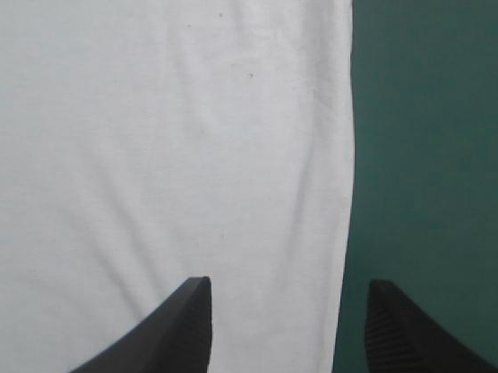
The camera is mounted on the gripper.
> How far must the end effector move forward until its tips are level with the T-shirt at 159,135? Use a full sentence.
The approach-axis offset between the TCP and the T-shirt at 159,135 is 22.4 centimetres.
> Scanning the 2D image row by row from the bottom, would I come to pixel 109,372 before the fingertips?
Yes.
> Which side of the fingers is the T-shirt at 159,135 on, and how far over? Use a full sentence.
For the fingers to line up with the T-shirt at 159,135, the hand should shift 9.5 centimetres to the left.
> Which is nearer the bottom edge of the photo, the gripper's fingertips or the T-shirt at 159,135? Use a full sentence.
The gripper's fingertips are nearer the bottom of the photo than the T-shirt at 159,135.
